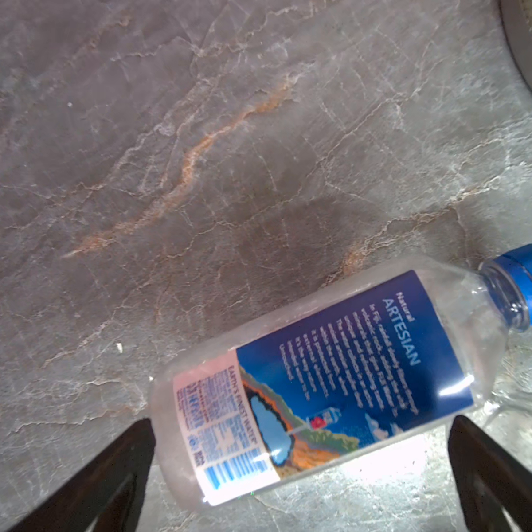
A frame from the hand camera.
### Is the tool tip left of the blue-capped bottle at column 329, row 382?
Yes

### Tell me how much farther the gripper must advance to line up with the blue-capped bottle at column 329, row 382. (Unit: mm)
That'd be 17 mm.

